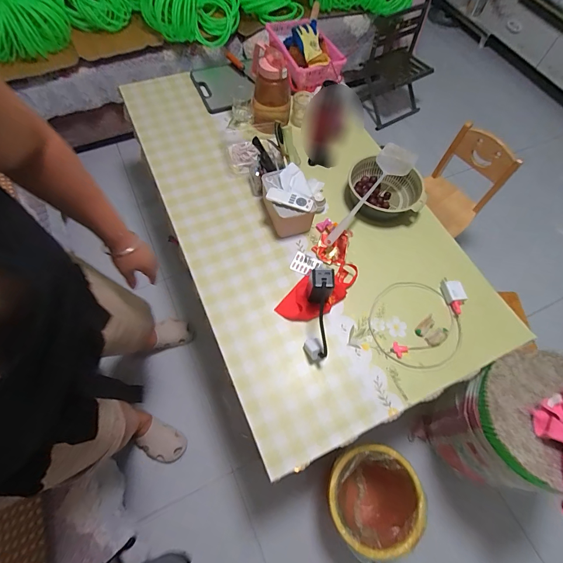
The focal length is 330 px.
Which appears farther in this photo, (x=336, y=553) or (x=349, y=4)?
(x=349, y=4)

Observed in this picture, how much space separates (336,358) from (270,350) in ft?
0.544

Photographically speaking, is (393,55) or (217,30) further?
(393,55)

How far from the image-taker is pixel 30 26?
4.255 feet

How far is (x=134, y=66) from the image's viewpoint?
143.8 cm

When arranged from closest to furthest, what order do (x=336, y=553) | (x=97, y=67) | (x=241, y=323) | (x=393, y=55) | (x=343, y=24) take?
1. (x=241, y=323)
2. (x=336, y=553)
3. (x=97, y=67)
4. (x=343, y=24)
5. (x=393, y=55)

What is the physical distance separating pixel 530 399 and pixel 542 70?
7.563 ft

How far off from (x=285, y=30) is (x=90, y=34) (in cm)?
83.8

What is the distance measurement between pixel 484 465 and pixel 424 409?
335 mm

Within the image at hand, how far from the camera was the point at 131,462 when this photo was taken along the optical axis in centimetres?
114.9

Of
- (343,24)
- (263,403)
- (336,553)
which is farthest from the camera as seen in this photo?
(343,24)

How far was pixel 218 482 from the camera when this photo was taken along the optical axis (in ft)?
3.869

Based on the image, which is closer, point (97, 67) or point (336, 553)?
point (336, 553)

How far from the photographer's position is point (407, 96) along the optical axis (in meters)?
1.832

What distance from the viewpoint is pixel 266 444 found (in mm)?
729

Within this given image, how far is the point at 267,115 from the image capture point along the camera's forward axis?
1.154 m

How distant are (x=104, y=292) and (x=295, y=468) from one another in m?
0.532

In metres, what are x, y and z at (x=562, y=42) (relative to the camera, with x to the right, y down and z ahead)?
(1.653, -1.403, 1.962)

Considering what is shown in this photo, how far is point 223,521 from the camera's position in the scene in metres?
1.128

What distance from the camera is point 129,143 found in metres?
1.682

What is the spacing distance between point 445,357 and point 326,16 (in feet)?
5.389

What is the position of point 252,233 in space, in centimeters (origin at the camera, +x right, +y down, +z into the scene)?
(-8.4, -13.8, 96.8)

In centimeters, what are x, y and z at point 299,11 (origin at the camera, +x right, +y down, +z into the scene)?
(7.9, -119.6, 147.7)
